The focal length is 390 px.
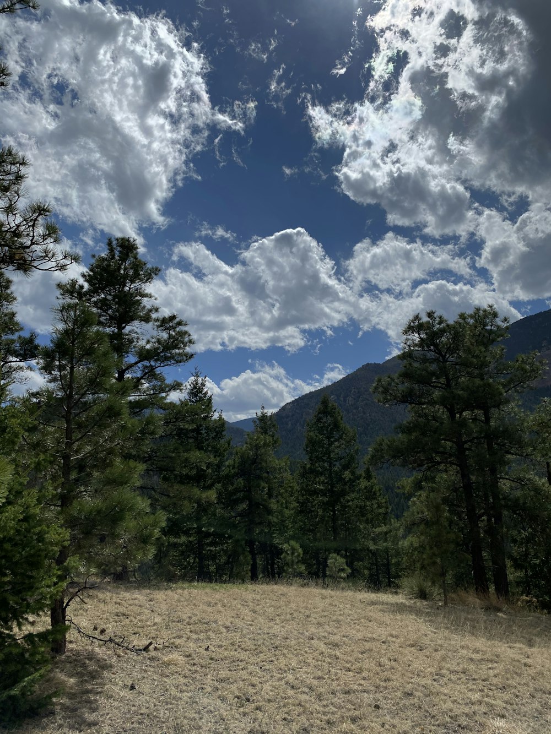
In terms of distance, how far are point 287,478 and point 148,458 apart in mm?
14848

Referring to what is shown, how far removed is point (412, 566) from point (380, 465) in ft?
15.6

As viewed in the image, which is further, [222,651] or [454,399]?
[454,399]

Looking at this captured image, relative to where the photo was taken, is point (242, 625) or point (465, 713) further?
point (242, 625)

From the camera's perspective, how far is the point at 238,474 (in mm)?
23797

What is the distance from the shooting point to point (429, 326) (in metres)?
15.1

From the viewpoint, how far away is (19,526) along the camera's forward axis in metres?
4.12

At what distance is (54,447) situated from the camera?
656cm

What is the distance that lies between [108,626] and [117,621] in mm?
372

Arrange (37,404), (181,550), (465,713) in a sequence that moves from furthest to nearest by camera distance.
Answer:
1. (181,550)
2. (37,404)
3. (465,713)

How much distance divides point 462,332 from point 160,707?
46.6ft

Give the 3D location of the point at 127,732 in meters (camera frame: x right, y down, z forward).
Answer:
(-1.63, 4.01, 4.32)

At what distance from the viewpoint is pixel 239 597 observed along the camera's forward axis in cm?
1127

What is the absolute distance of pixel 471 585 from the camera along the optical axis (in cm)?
1662

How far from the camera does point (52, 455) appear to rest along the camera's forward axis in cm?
638

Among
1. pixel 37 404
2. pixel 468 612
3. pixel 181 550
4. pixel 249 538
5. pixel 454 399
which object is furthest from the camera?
pixel 181 550

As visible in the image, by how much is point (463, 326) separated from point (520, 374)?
262 centimetres

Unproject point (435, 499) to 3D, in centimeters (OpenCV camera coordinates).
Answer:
(532, 441, 1305)

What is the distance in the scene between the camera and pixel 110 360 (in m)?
6.97

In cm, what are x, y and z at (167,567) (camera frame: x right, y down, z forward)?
(-694, 1286, 2520)

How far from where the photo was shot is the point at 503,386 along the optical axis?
14445 mm

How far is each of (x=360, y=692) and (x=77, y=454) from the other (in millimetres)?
5734

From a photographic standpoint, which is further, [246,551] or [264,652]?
[246,551]
